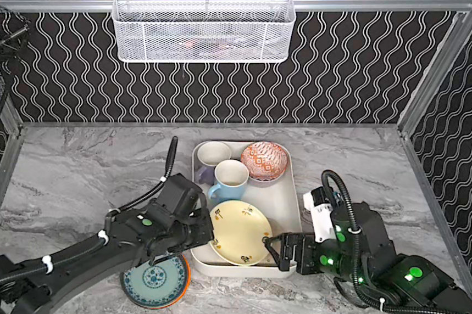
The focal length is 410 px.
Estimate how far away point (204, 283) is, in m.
0.921
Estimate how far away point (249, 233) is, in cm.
92.0
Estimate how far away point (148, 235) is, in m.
0.612
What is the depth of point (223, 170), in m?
0.996
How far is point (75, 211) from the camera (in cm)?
105.0
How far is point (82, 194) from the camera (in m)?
1.094
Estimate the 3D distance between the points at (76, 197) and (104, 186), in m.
0.079
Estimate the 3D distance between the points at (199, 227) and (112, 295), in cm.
28.3
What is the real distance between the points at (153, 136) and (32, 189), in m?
0.363
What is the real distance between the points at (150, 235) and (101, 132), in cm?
65.5
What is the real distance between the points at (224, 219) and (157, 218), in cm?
26.3
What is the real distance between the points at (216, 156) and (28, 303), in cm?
70.5
